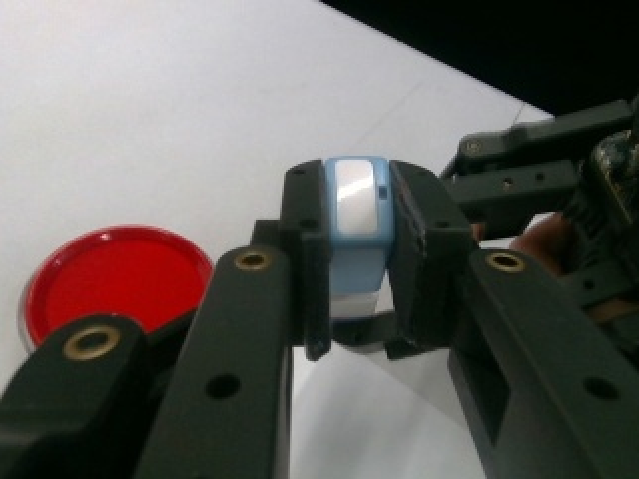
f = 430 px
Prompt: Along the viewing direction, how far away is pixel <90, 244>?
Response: 7.6 in

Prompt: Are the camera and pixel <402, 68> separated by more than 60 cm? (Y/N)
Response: N

